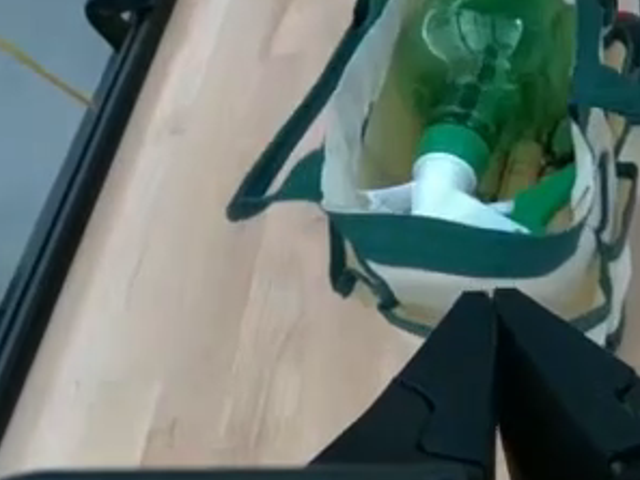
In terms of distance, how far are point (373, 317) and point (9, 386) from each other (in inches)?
9.95

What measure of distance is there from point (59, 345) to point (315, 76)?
0.849 feet

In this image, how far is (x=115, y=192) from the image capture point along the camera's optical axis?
55.8cm

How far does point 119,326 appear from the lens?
19.12 inches

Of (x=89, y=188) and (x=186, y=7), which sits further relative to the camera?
(x=186, y=7)

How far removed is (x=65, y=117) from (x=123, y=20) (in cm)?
172.3

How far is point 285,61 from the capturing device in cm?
55.2

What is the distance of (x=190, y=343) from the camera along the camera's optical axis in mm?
451

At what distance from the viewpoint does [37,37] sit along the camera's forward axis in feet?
8.68

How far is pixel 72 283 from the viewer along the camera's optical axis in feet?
1.73

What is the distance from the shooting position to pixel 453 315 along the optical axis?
0.305 ft

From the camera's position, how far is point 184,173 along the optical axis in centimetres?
53.6

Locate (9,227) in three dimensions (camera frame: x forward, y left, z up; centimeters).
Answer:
(210.3, 86.4, 4.2)

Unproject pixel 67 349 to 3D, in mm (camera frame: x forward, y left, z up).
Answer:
(495, 164, -72)

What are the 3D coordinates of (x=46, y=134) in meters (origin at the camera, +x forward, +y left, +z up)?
(2.278, 0.838, 0.333)

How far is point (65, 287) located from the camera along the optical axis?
0.53m

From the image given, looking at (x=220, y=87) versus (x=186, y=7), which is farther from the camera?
(x=186, y=7)

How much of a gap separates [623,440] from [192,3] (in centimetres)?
65.3

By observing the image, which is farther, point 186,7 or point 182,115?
point 186,7

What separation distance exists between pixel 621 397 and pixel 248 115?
0.49 m

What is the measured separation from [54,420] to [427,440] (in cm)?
45.0
